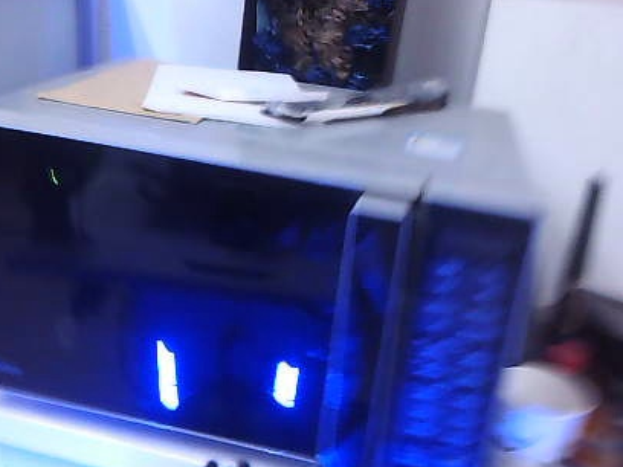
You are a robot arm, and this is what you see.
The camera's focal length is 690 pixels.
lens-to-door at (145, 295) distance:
21.7 inches
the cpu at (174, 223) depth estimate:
not visible
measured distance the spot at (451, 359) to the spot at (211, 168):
8.7 inches
